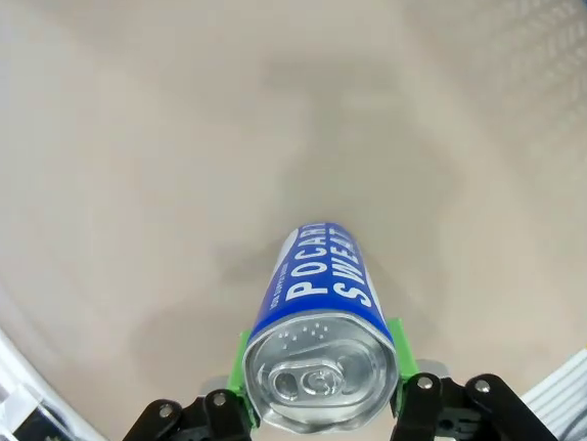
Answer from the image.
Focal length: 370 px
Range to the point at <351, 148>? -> 8.7 in.
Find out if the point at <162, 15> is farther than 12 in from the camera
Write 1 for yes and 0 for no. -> 0
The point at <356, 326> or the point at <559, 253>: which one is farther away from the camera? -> The point at <559, 253>.
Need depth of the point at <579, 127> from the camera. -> 8.1 in.
